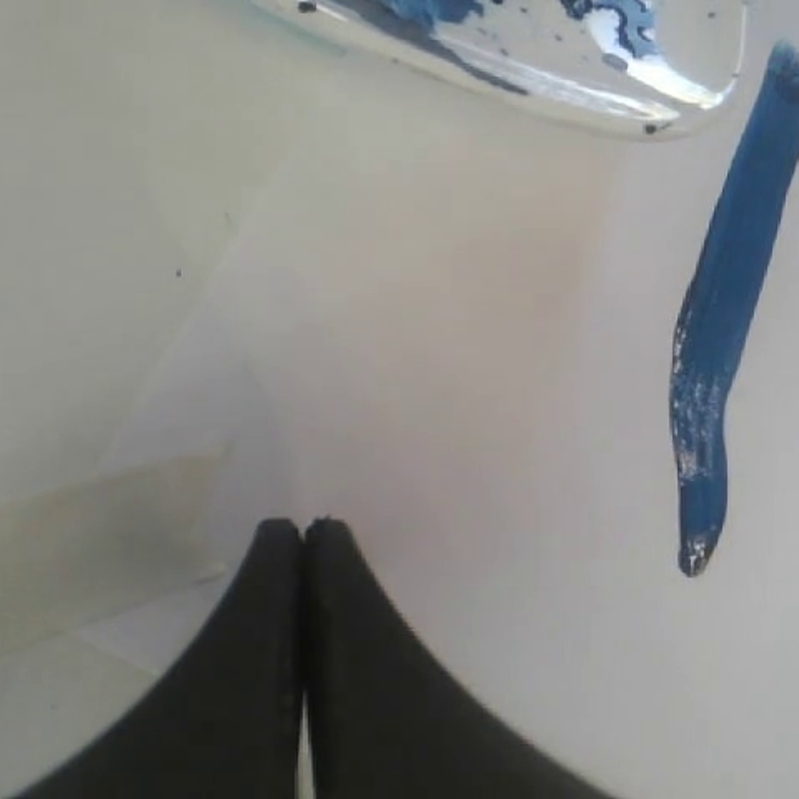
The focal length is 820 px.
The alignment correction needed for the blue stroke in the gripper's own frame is 8.8 cm right and 2.0 cm up.
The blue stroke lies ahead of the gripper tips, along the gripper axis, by 6.2 cm.
